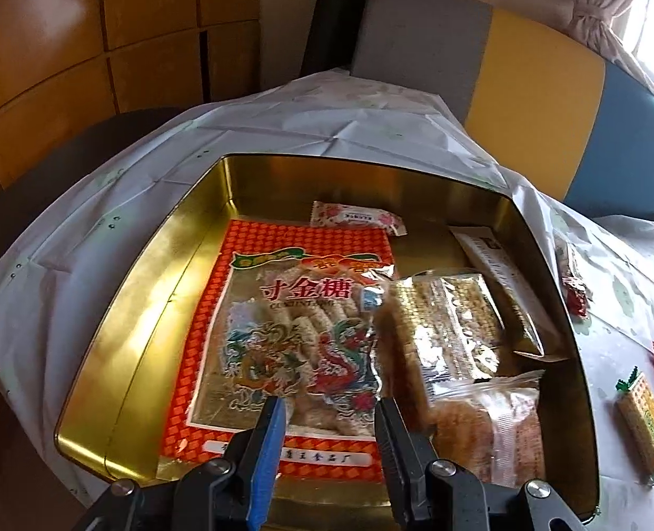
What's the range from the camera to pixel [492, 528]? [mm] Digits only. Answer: 51
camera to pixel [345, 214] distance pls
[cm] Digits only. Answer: 28.0
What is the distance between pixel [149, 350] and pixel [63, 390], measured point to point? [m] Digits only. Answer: 0.075
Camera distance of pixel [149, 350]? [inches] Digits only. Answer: 7.4
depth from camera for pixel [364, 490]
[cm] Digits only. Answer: 12.9
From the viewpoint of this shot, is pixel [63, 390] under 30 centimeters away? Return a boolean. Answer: true
